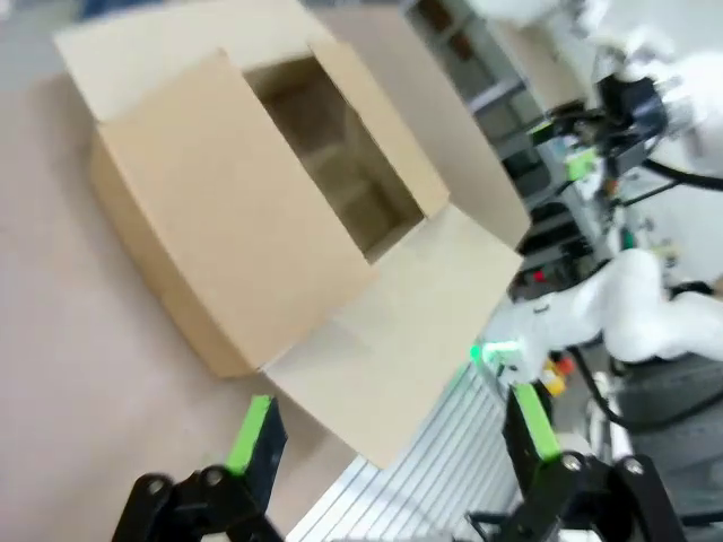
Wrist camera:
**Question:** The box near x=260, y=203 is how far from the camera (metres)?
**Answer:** About 0.312 m.

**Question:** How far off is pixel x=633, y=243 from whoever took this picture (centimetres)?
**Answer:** 170.4 cm or so.

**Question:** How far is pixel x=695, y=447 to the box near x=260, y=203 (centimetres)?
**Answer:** Estimated: 322.3 cm.

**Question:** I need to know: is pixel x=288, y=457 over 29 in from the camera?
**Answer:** no

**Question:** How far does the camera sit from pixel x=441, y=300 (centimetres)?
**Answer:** It's about 43.3 cm away.

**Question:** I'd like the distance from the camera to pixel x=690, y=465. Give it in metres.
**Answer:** The camera is 1.948 m from pixel x=690, y=465.

